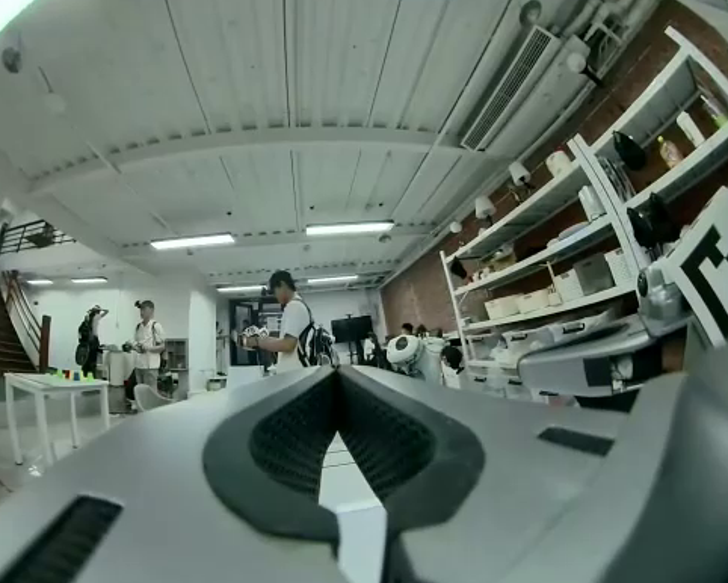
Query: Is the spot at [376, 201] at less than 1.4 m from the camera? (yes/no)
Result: No.
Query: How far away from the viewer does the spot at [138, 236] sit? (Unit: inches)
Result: Somewhere near 101 in.
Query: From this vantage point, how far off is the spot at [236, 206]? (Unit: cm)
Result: I'd estimate 259 cm.
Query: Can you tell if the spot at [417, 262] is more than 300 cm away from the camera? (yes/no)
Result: Yes.
